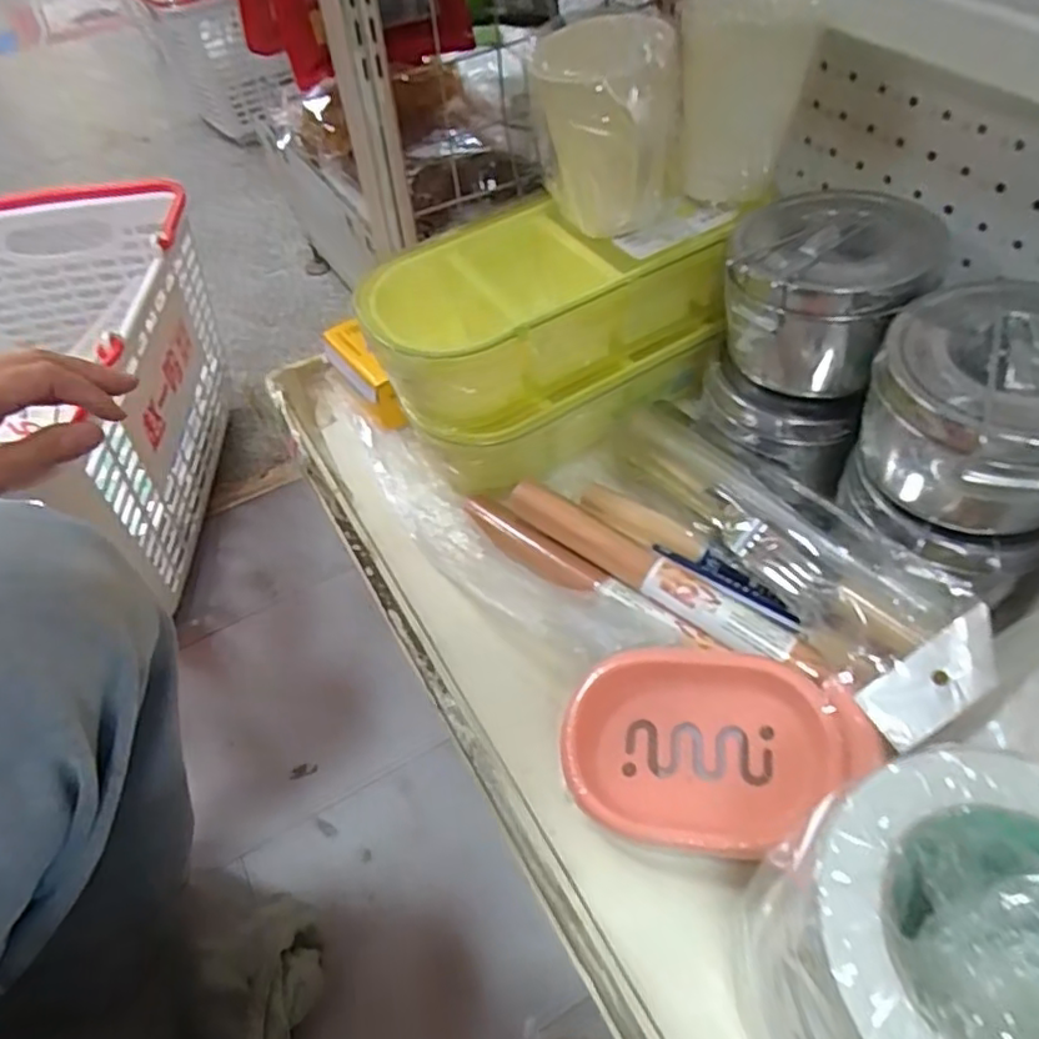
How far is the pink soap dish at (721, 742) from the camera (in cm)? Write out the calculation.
Edges: (566, 708), (883, 765)
Actual span ≈ 17.3 cm
Span in the image = √((883 - 566)² + (765 - 708)²) = 322 px
Focal length ≈ 720 px
Depth = focal length · actual span / span in the image = 720 · 17.3 / 322 = 38.7 cm
